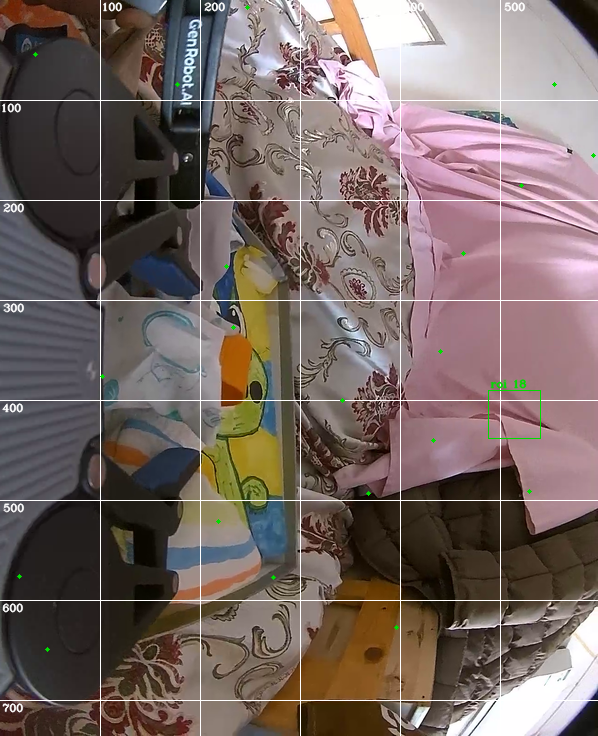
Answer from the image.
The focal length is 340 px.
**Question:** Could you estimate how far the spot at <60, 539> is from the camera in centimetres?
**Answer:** 4.2 cm.

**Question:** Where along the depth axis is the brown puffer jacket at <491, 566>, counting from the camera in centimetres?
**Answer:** 36.4 cm.

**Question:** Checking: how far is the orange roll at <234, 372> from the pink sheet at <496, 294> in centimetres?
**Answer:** 82.1 cm.

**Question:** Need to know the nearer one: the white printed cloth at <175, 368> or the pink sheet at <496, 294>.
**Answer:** The white printed cloth.

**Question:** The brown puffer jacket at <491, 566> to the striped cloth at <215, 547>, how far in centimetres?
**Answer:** 44.7 cm.

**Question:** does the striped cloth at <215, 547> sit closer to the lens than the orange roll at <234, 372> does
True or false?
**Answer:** True.

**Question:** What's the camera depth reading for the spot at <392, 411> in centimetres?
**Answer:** 57.0 cm.

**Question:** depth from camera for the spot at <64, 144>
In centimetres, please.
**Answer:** 3.8 cm.

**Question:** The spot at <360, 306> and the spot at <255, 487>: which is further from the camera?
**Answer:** The spot at <360, 306>.

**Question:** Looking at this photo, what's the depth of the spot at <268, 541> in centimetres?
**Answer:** 32.0 cm.

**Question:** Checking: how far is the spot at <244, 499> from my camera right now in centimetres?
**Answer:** 31.5 cm.

